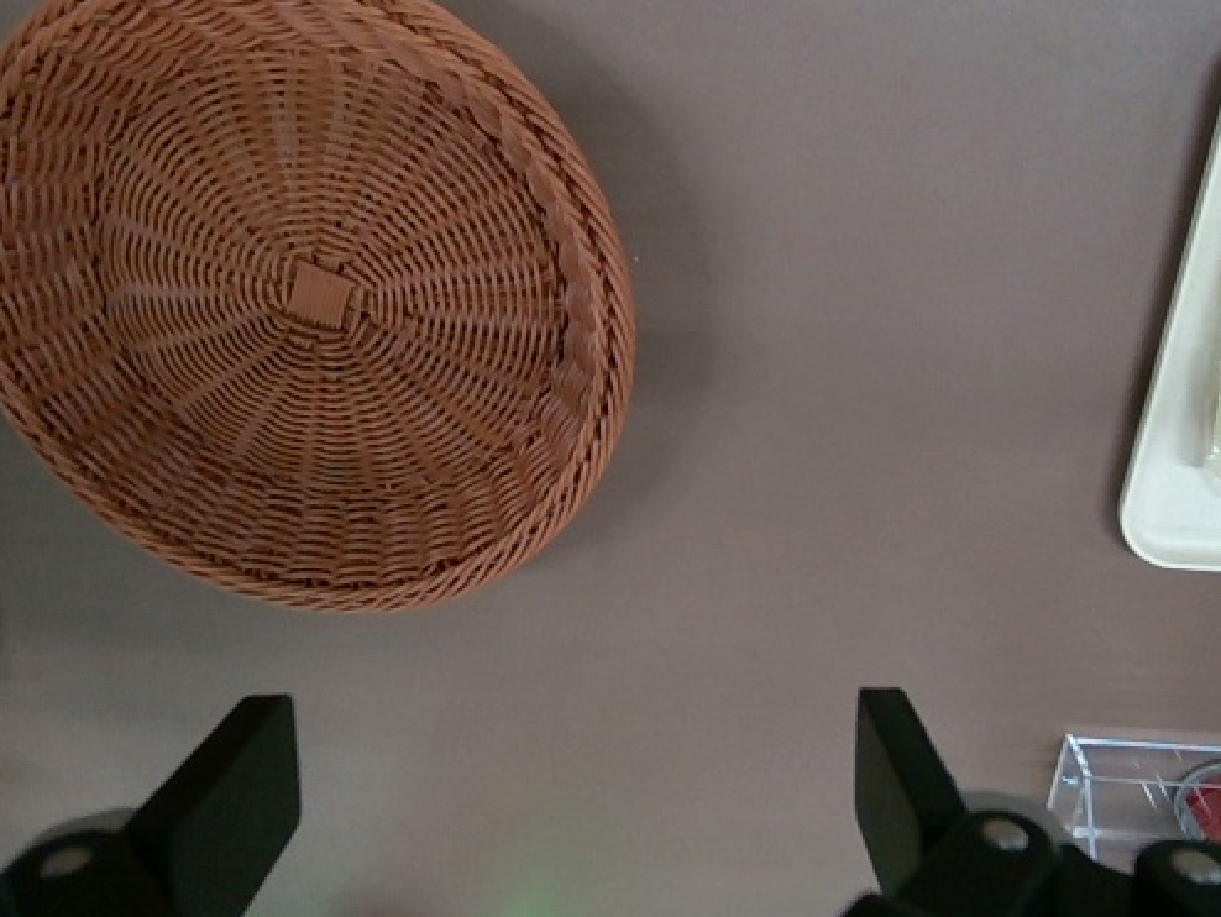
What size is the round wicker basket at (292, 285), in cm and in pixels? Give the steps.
Real size: about 28.8 cm
Edges: (32, 16), (551, 535)
Size in pixels = sqrt((551 - 32)^2 + (535 - 16)^2) = 734 px
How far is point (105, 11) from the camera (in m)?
0.356
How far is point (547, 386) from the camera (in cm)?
45.5
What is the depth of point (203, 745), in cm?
12.5
